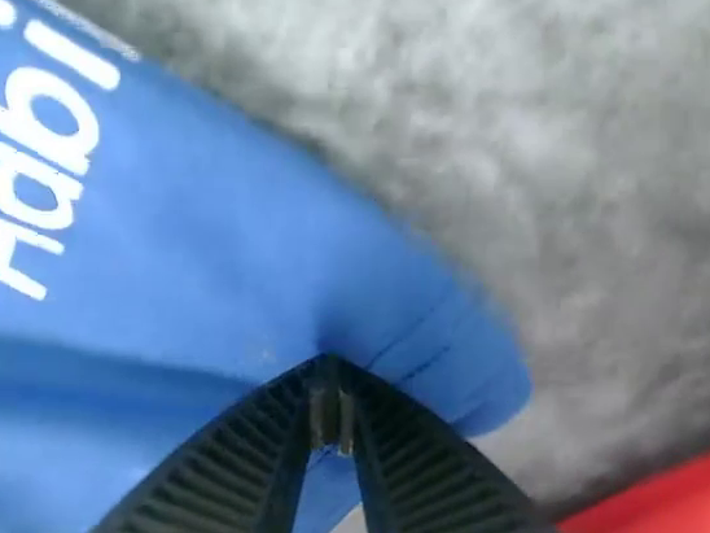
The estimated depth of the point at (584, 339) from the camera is eleven centimetres.
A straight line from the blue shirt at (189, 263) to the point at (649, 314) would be nine centimetres long.
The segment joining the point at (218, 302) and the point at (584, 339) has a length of seven centimetres.
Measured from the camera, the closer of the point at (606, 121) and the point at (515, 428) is the point at (606, 121).
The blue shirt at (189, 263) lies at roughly eleven centimetres from the camera.
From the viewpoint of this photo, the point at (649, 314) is eleven centimetres away.
